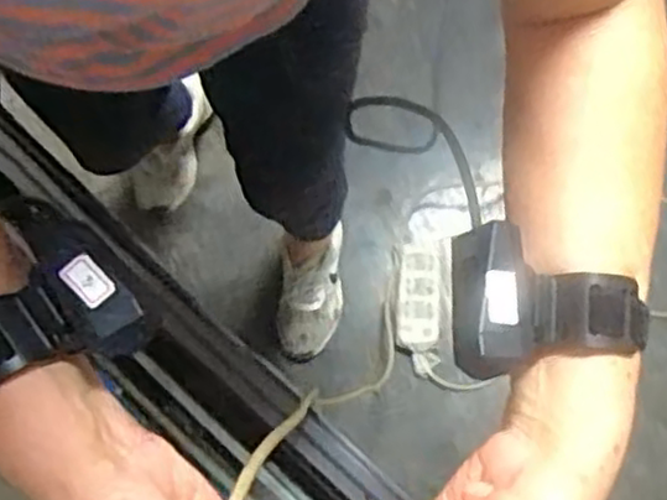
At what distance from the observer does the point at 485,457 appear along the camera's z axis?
0.40 m

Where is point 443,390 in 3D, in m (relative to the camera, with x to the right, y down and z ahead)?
(0.185, 0.236, 1.406)

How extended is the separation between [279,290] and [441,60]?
51.1 cm

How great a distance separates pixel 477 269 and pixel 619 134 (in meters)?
0.10

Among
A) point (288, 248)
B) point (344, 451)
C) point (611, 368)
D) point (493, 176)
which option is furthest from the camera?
point (493, 176)

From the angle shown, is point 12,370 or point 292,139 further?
point 292,139

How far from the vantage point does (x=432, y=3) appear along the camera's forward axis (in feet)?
5.16

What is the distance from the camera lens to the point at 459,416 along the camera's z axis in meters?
1.39

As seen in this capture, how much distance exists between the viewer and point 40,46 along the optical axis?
509 mm

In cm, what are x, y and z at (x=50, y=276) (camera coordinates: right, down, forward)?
(-12.7, 1.3, 39.9)

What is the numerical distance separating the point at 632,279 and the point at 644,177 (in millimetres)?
50

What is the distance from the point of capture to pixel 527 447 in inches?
14.97

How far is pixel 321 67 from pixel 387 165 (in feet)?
2.52

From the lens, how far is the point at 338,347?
57.23 inches

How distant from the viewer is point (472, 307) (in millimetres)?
378

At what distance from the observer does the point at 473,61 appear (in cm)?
155.0

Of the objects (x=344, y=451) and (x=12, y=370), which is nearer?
(x=12, y=370)

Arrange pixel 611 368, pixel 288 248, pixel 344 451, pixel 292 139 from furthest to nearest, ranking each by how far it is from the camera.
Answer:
pixel 288 248 → pixel 292 139 → pixel 344 451 → pixel 611 368

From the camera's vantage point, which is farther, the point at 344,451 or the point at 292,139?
the point at 292,139

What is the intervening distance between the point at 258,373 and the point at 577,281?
368mm

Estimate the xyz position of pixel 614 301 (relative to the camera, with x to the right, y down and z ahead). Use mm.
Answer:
(130, 23, 382)

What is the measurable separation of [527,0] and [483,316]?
16.8 centimetres

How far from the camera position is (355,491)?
666mm
